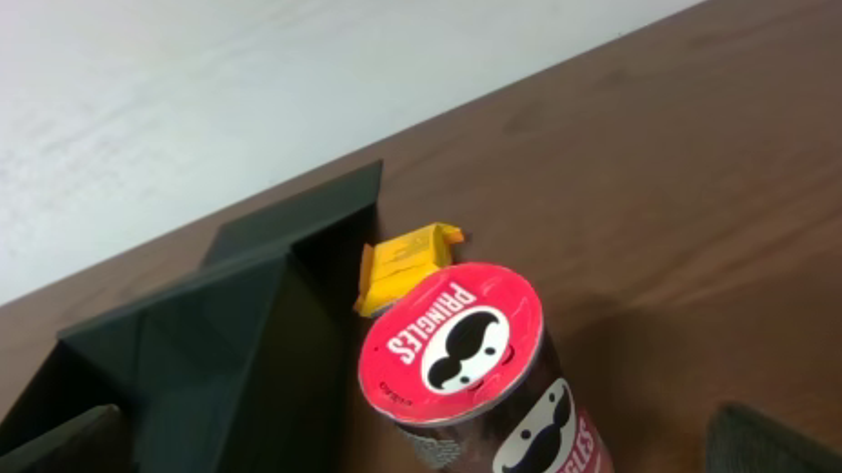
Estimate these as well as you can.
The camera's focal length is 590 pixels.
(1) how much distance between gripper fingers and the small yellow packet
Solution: 30.4 centimetres.
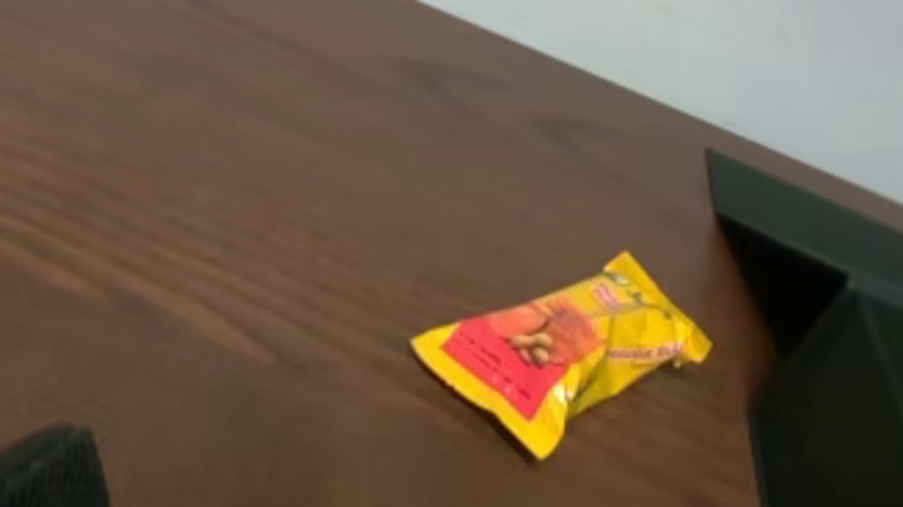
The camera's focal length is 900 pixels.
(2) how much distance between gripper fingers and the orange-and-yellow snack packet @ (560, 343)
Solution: 24.1 centimetres.
